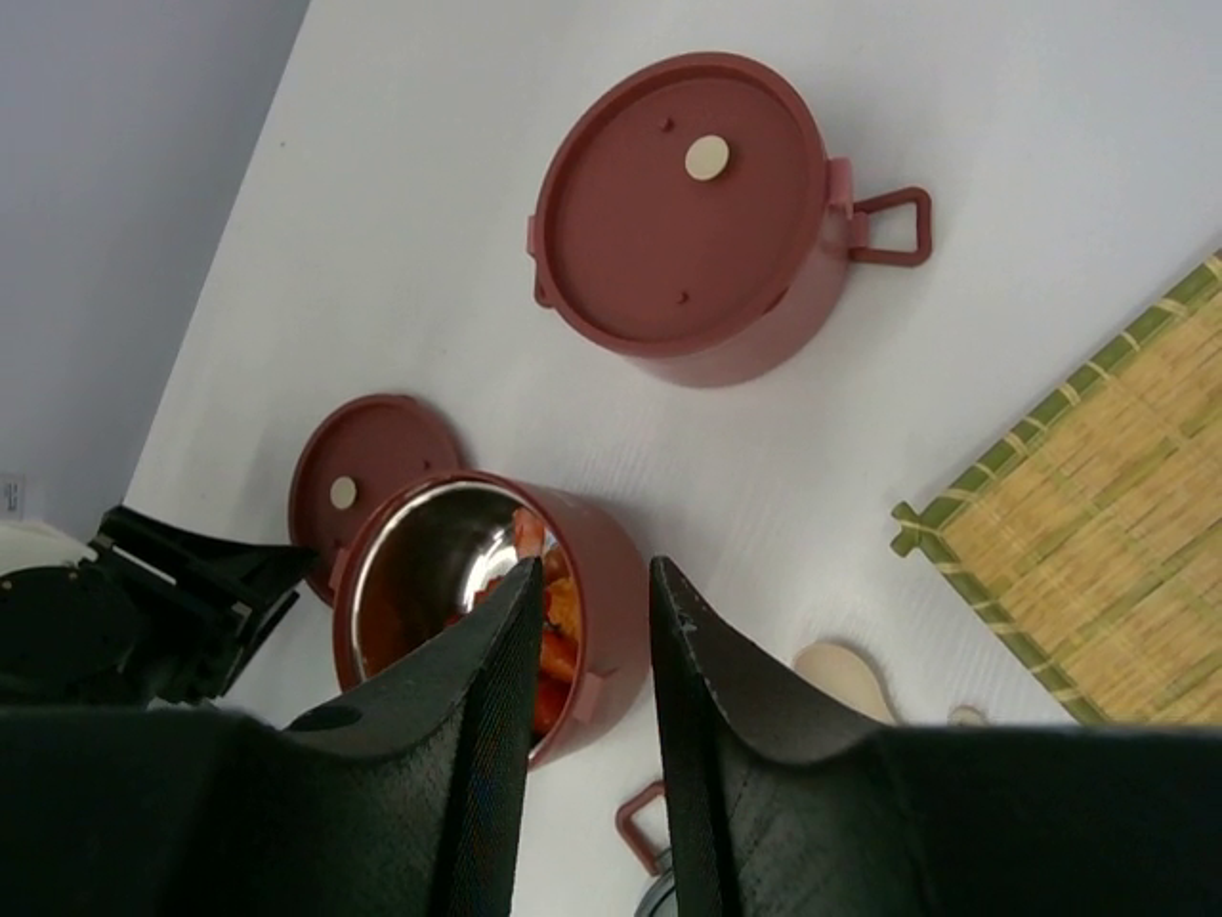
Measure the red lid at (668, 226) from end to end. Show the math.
Real span ≈ 14.1 cm
Edges: (598, 341), (765, 67)
Span in pixels = √((765 - 598)² + (341 - 67)²) = 321 px
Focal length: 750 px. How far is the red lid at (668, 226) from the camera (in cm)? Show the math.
Distance = focal length × real span / span in pixels = 750 × 14.1 / 321 = 32.9 cm
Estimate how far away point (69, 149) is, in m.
0.565
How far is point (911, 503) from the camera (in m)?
0.346
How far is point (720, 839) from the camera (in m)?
0.062
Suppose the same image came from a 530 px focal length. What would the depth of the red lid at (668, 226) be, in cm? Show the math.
Distance = focal length × real span / span in pixels = 530 × 14.1 / 321 = 23.3 cm
